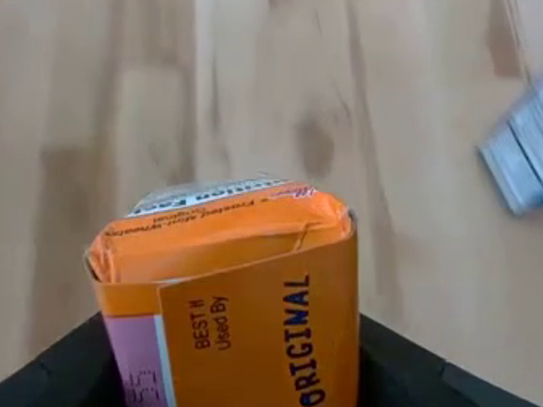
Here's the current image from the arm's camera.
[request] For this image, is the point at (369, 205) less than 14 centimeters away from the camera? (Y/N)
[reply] N
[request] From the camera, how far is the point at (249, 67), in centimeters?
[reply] 30.9 centimeters
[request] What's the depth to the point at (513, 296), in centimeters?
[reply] 26.8 centimeters
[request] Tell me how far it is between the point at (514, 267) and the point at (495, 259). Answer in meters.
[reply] 0.009 meters
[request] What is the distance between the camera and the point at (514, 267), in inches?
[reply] 10.8 inches
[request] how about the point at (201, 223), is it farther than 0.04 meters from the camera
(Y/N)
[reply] Y
